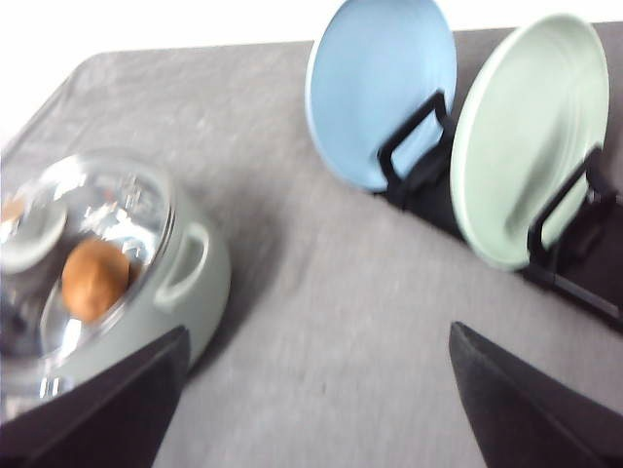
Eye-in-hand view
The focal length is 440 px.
depth at the spot at pixel (437, 354) (cm): 39.6
camera depth of the spot at pixel (447, 130) (cm): 50.4
the spot at pixel (14, 309) camera distance (cm): 46.5
